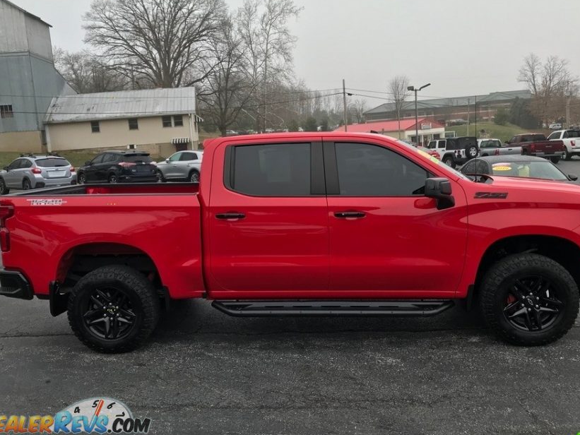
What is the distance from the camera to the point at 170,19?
5714cm

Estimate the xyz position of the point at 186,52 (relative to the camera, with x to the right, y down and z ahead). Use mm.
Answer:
(-12351, -19796, 57822)

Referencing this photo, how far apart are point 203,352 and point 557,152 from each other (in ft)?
94.2

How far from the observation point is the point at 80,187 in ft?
17.3

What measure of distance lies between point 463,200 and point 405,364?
4.74 ft

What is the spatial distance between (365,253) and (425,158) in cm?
99

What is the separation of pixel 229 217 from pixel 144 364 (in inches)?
57.6

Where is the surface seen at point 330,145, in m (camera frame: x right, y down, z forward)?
(0.36, -0.64, 4.25)

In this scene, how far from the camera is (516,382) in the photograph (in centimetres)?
361

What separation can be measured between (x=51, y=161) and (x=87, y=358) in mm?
18509

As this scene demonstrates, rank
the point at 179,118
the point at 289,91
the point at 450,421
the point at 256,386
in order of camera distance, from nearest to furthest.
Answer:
the point at 450,421, the point at 256,386, the point at 179,118, the point at 289,91

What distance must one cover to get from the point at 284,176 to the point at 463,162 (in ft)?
93.2

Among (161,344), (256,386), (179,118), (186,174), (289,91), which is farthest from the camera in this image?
(289,91)

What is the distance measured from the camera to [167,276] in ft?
14.0

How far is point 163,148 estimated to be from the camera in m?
45.9

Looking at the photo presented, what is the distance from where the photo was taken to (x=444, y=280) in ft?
13.4

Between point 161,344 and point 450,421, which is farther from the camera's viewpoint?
point 161,344

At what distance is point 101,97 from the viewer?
46369 mm

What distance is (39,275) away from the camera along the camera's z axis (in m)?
4.39

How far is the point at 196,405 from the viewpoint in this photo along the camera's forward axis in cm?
349

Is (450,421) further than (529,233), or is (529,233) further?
(529,233)

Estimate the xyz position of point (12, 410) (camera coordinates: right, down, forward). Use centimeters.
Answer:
(-198, 138, 352)
